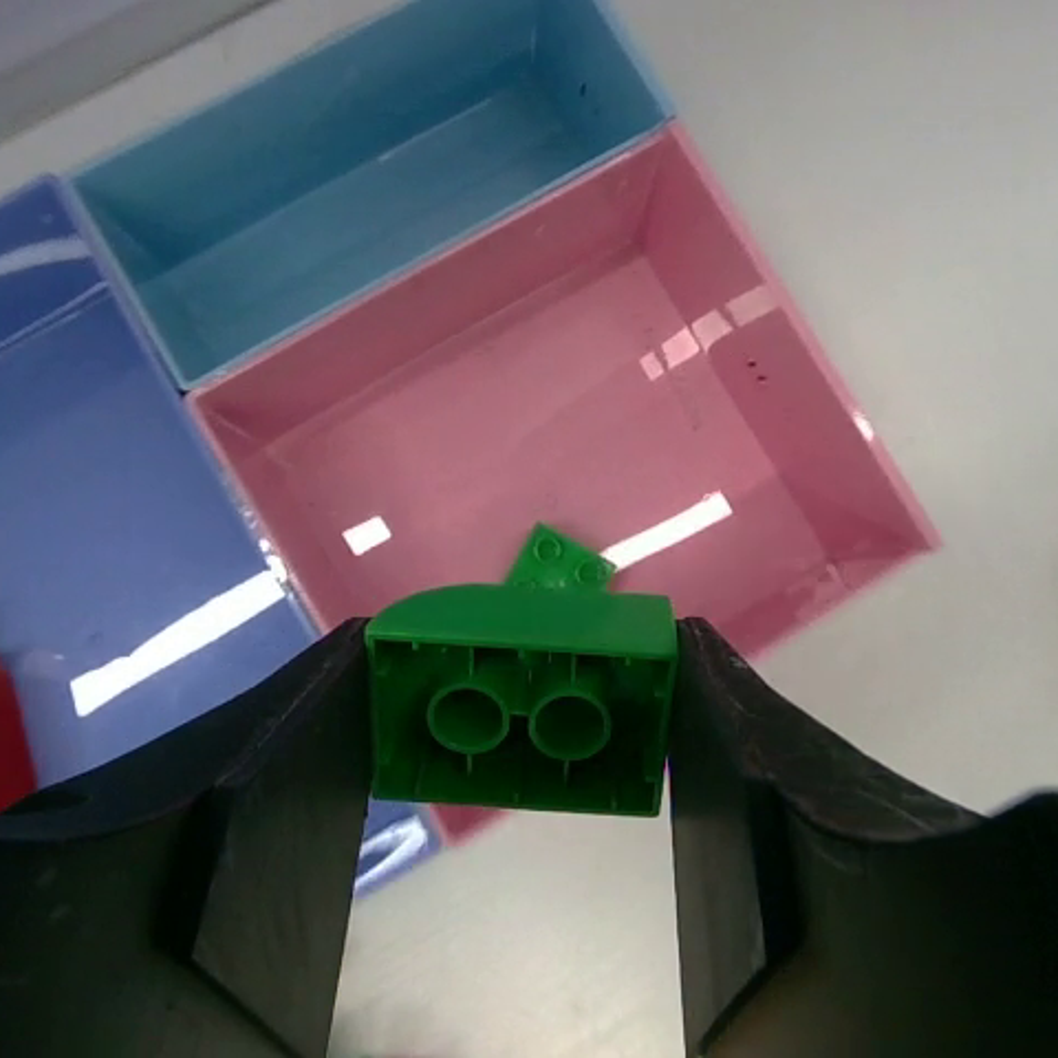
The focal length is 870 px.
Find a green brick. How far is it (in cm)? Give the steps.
Location: (516, 695)
Opposite edges: (511, 805), (525, 589)
Apparent size = √((525 − 511)² + (805 − 589)²) = 216 px
Physical size ≈ 3.4 cm
Depth = focal length × physical size ÷ apparent size = 870 × 3.4 ÷ 216 = 13.7 cm
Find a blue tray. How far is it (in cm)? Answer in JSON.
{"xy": [47, 523], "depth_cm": 30.3}
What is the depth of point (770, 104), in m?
0.331
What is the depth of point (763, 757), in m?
0.087
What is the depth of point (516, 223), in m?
0.253
